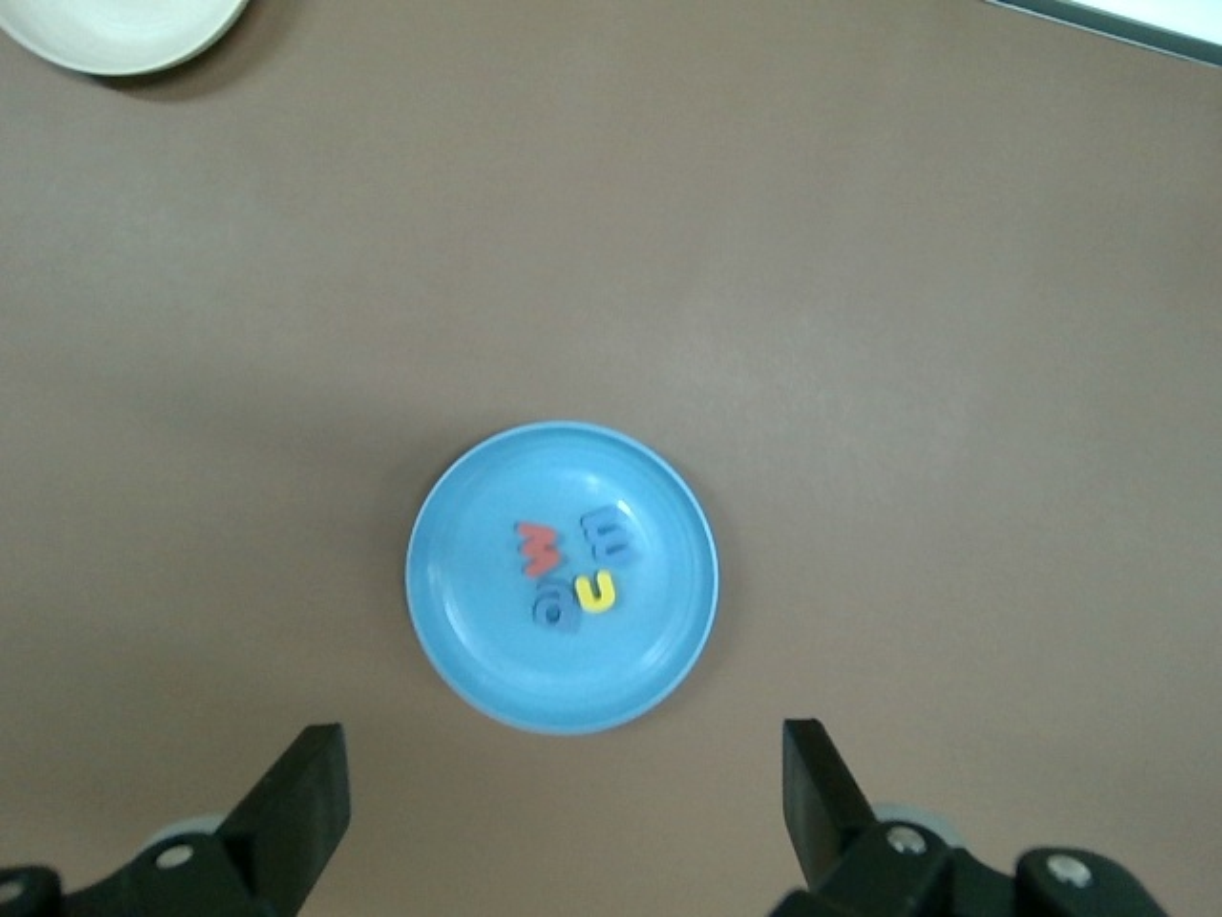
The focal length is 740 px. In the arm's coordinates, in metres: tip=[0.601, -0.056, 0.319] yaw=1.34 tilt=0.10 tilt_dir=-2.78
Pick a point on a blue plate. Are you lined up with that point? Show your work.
Blue plate: at (562, 553)
Where the gripper would land: (621, 537)
Offset right in the picture ≈ -0.039 m
Offset up in the picture ≈ -0.010 m
Picture right, in the arm's axes = (cos(yaw), sin(yaw)) = (cos(1.34), sin(1.34)) = (0.229, 0.973)
Picture up, in the arm's axes = (-sin(yaw), cos(yaw)) = (-0.973, 0.229)
Move = offset right × picture right + offset up × picture up = -0.039 × (0.229, 0.973) + (-0.010) × (-0.973, 0.229) = (0.001, -0.040) m
New position = tip + move = (0.601, -0.056) + (0.001, -0.040) = (0.602, -0.096) m
Distance to move = √(0.001² + (-0.040)²) = 0.040 m
Lined up (within 0.02 m)? 0.040 ≥ 0.02, so no
